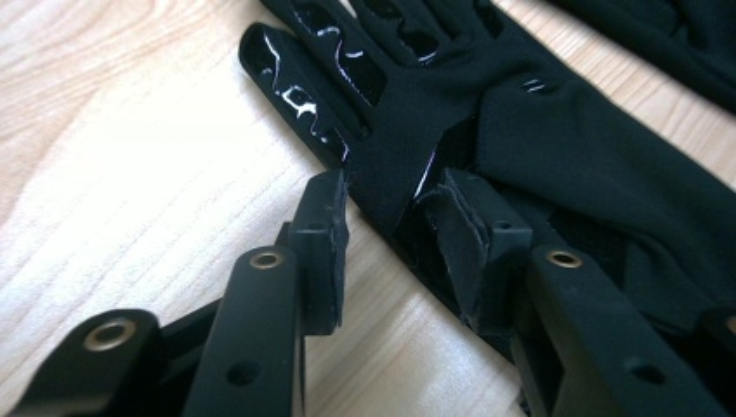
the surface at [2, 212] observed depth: 0.105 m
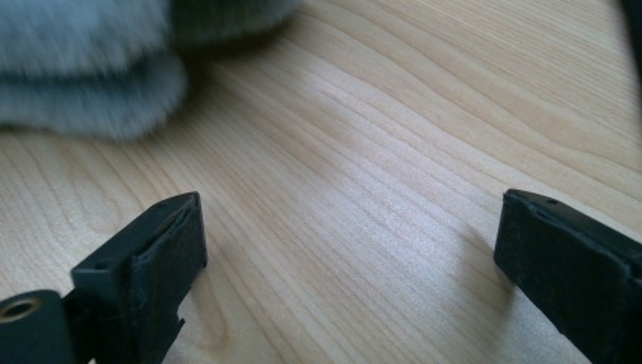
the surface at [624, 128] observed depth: 0.122 m
